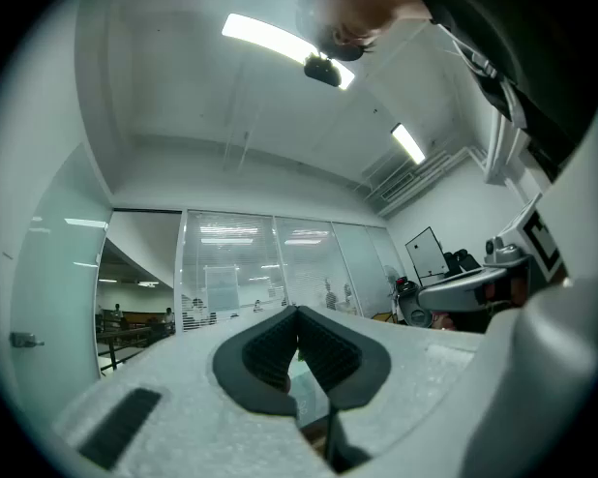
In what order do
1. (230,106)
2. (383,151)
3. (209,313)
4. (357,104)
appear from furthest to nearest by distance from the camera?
(383,151)
(357,104)
(230,106)
(209,313)

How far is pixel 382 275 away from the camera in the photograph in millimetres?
2690

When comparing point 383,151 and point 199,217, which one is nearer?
point 199,217

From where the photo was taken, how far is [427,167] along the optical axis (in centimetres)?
249.3

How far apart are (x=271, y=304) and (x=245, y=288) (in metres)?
0.32

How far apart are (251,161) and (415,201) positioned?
3.91m

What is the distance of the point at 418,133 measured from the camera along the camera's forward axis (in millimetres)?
2070

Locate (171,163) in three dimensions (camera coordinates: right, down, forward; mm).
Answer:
(-1743, -1035, 1480)

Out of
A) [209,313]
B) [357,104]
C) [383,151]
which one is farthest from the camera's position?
[383,151]

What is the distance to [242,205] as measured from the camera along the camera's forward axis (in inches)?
71.14

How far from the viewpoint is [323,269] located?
201.6cm

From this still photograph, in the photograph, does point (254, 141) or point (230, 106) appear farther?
point (254, 141)

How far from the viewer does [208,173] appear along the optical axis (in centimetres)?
173.8

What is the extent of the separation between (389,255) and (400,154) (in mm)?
2344

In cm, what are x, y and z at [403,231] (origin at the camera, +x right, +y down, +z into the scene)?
(275.5, -18.0, 342.1)

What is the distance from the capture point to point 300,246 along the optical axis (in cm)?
199.7

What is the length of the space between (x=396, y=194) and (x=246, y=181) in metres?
3.38

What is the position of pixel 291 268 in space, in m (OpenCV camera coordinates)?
(-0.088, 0.362, 1.771)

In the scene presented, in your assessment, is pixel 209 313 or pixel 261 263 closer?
pixel 209 313

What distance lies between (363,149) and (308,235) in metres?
2.04

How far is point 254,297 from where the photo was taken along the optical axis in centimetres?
143.2

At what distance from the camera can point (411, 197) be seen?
3.19 meters

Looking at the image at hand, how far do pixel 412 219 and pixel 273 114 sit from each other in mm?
3804
